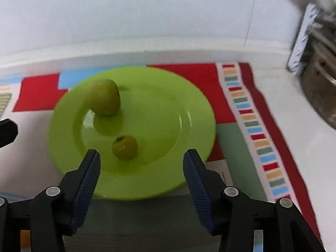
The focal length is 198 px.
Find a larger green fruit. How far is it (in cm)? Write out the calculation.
Pixel: (104, 97)
Edges: (99, 81), (107, 116)
Apparent size = √((107 - 99)² + (116 - 81)²) = 36 px
True size ≈ 4.7 cm
Distance = focal length × true size / apparent size = 198 × 4.7 / 36 = 25.9 cm
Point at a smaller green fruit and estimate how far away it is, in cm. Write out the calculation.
Pixel: (125, 146)
Edges: (112, 148), (137, 148)
Apparent size = 137 - 112 = 25 px
True size ≈ 2.8 cm
Distance = focal length × true size / apparent size = 198 × 2.8 / 25 = 22.2 cm
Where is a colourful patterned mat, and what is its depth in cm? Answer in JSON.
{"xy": [251, 104], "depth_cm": 28.8}
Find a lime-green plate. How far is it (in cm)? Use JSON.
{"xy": [190, 110], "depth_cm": 26.5}
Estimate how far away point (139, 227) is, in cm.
17.0
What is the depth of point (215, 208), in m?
0.069
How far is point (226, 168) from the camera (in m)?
0.214
